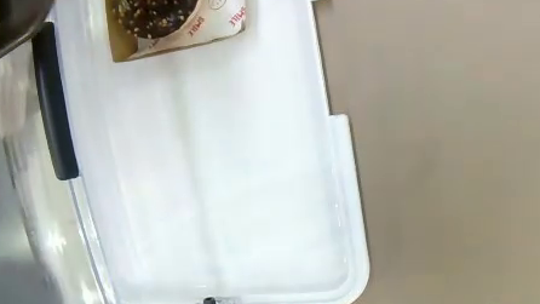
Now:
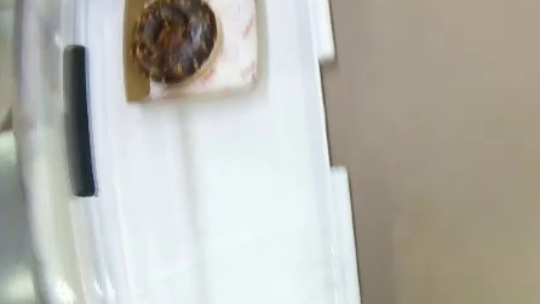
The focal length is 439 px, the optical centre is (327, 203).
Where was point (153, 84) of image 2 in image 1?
[139, 40]
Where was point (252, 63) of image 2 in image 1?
[241, 9]
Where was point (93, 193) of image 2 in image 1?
[78, 174]
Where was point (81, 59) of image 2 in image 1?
[51, 39]
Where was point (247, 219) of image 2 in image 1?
[247, 170]
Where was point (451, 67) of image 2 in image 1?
[454, 2]
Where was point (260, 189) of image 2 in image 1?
[259, 138]
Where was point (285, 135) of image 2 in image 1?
[280, 81]
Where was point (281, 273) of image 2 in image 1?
[285, 222]
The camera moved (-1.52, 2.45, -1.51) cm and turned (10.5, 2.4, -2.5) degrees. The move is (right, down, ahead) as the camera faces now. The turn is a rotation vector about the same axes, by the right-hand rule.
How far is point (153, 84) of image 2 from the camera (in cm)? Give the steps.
Same point in image 1: (139, 40)
Lens distortion: too large to triangulate
Estimated depth ≈ 40.1 cm
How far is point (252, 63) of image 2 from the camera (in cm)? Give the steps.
Same point in image 1: (241, 9)
Lens distortion: too large to triangulate
Estimated depth ≈ 39.6 cm
